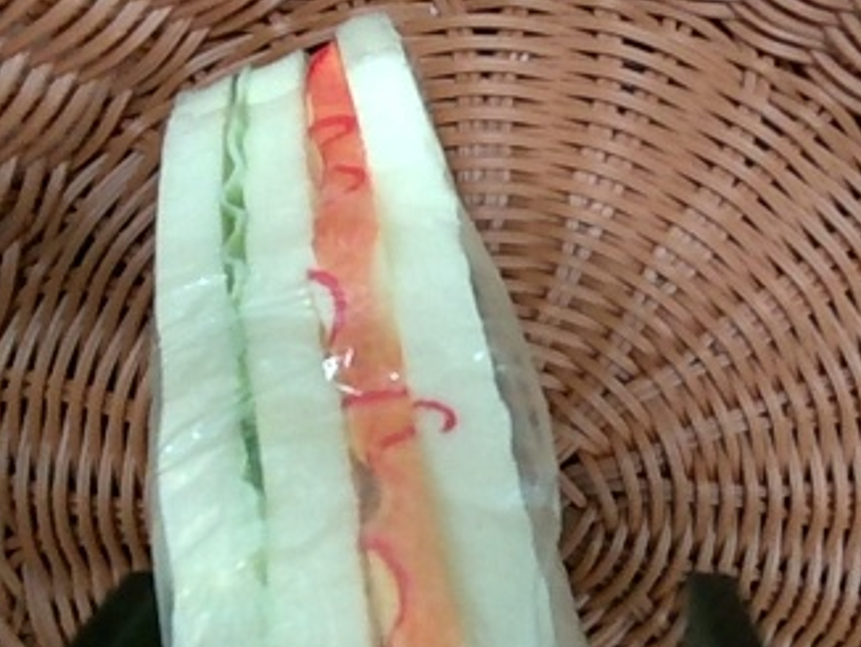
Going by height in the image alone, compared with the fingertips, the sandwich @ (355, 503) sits higher.
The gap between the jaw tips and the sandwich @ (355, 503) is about 0.04 m.
